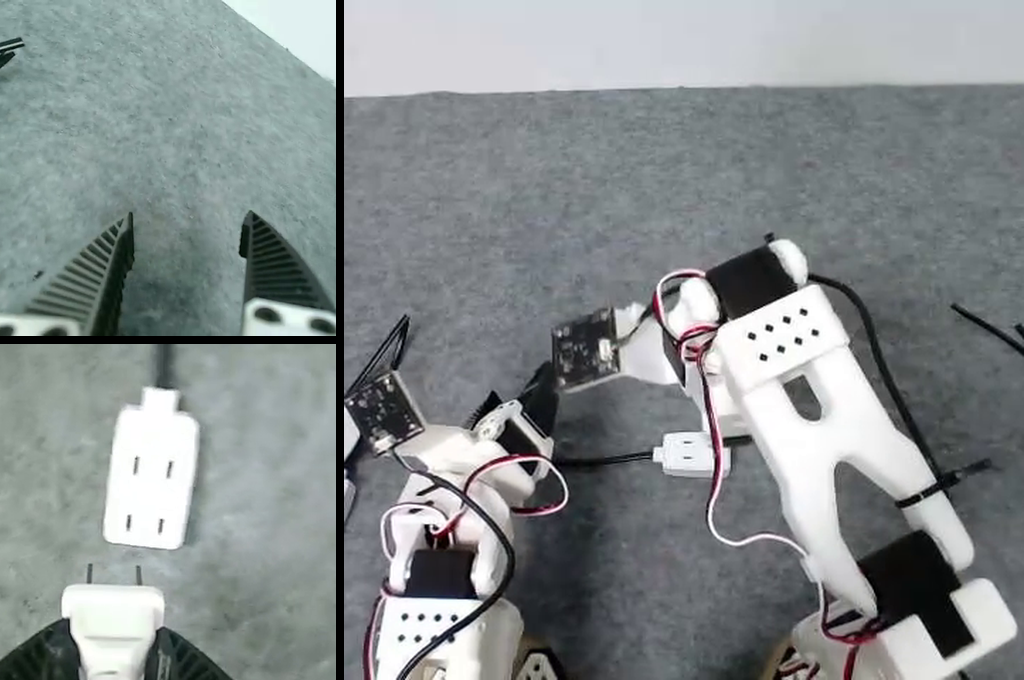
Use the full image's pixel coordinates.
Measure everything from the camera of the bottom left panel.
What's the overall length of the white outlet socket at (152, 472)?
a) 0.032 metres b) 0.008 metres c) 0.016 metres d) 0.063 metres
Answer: d
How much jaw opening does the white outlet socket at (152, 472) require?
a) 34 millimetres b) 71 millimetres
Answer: a
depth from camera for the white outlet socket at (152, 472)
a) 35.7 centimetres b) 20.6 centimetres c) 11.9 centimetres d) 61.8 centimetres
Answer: b
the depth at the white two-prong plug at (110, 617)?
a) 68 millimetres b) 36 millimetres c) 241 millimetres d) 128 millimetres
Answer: d
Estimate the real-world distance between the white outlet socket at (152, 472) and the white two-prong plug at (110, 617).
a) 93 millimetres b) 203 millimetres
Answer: a
